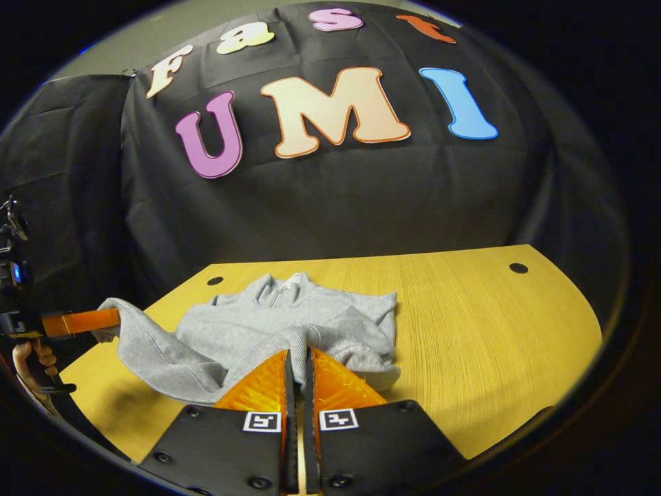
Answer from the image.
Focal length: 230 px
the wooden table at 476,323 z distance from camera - 29.7 centimetres
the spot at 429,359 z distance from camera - 25.4 centimetres
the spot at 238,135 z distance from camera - 54.9 centimetres
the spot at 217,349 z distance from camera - 30.2 centimetres
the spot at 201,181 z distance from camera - 63.9 centimetres
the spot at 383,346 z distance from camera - 27.6 centimetres
